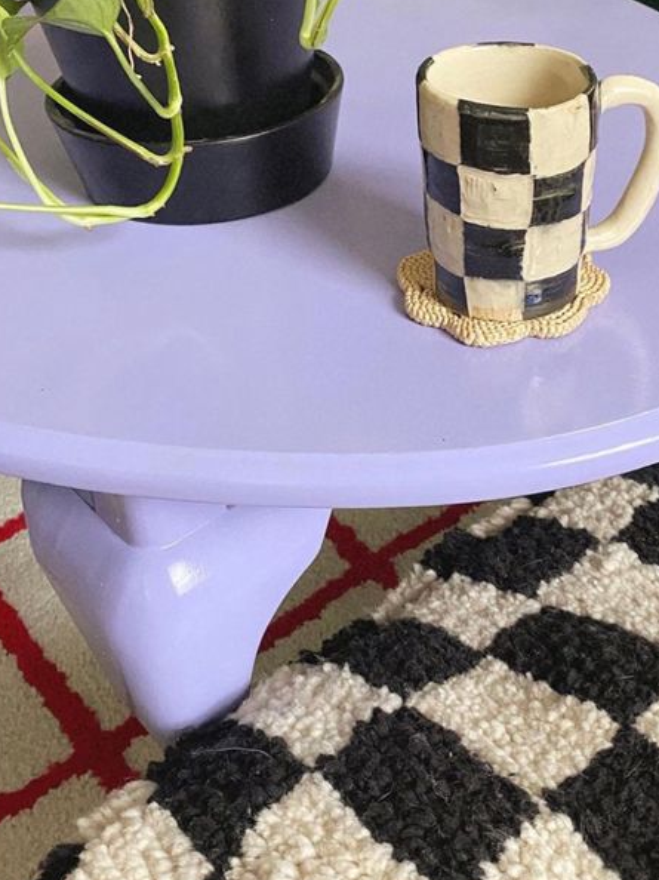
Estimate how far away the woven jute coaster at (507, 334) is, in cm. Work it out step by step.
Opposite edges: (396, 281), (609, 291)
Actual span ≈ 10.5 cm
Apparent span = sqrt((609 - 396)^2 + (291 - 281)^2) = 213 px
Focal length ≈ 1190 px
Distance = focal length * actual span / apparent span = 1190 * 10.5 / 213 = 58.7 cm
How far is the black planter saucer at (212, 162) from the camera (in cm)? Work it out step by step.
Opposite edges: (58, 138), (343, 87)
Actual span ≈ 15.7 cm
Apparent span = sqrt((343 - 58)^2 + (138 - 87)^2) = 290 px
Distance = focal length * actual span / apparent span = 1190 * 15.7 / 290 = 64.4 cm
